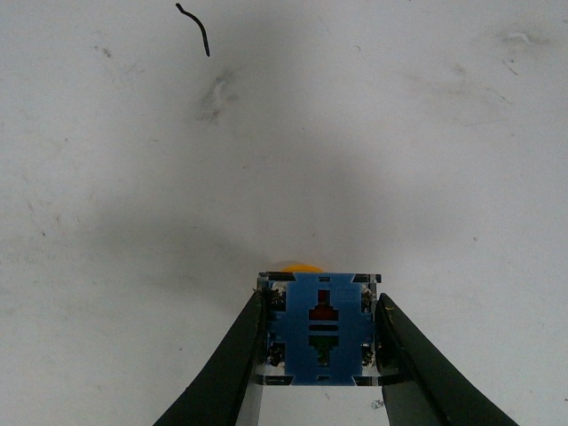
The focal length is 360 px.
[INFO] estimated 3D distance, the surface at (x=281, y=184) to the surface at (x=392, y=160): 5.9 cm
[INFO] the surface at (x=392, y=160) depth: 18.4 cm
[INFO] viewer distance to the surface at (x=404, y=126): 18.7 cm
[INFO] the surface at (x=463, y=315) camera range: 17.4 cm
[INFO] the surface at (x=376, y=105) depth from viewpoint: 18.8 cm
[INFO] measured depth of the surface at (x=281, y=184): 17.8 cm
[INFO] the surface at (x=500, y=243) depth: 18.0 cm
[INFO] Euclidean the surface at (x=376, y=105)–the surface at (x=443, y=170): 4.9 cm
